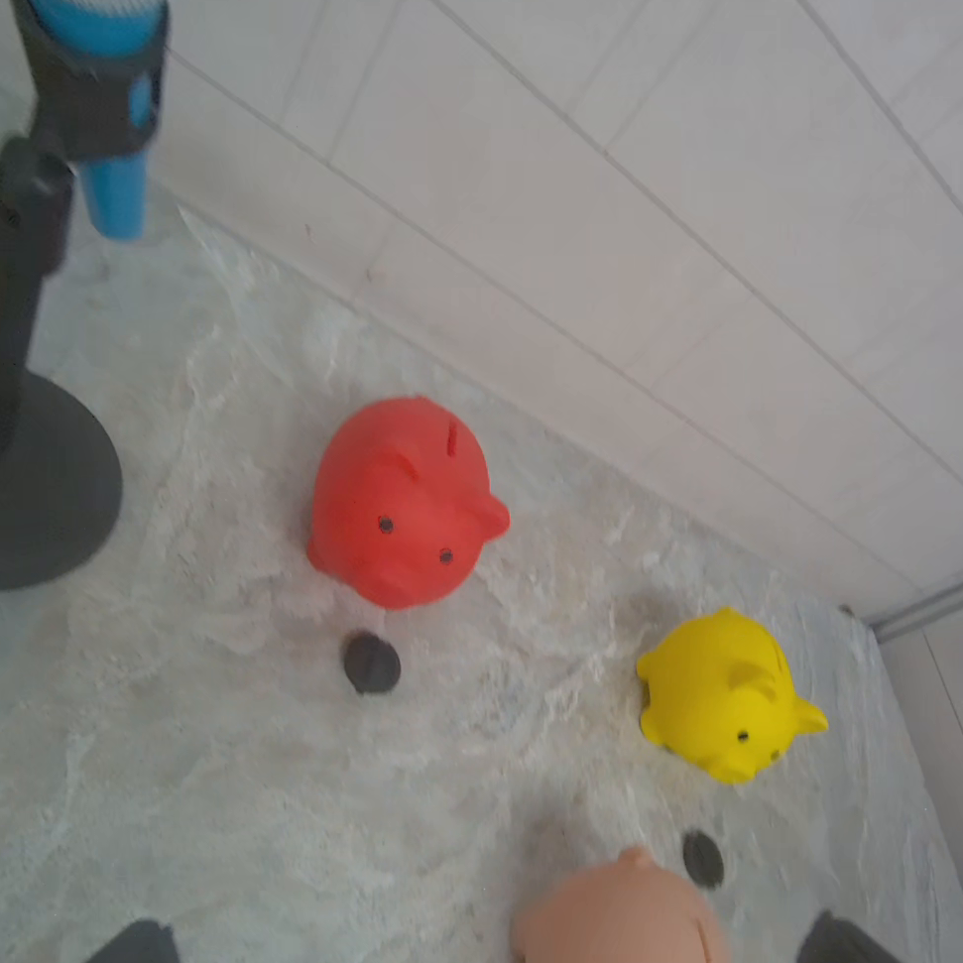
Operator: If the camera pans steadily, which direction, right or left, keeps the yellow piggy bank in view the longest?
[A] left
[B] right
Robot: [B] right
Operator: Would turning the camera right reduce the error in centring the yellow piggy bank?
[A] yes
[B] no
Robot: [A] yes
